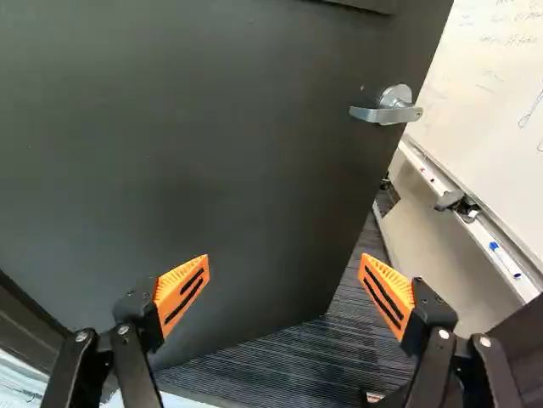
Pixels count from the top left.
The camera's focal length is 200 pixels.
distance from camera to pixel x=173, y=100 in cm? No need to be exact. Just the number. 31
Where in the image can you see the door panel? x=211, y=152
Give a pixel on a whiteboard, and its distance along the optical axis in cm. x=501, y=110, 65 cm
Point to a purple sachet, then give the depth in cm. Can't see any purple sachet.
How far away from the viewer does pixel x=360, y=314 sit in cm? No need to be exact. Just the number. 107
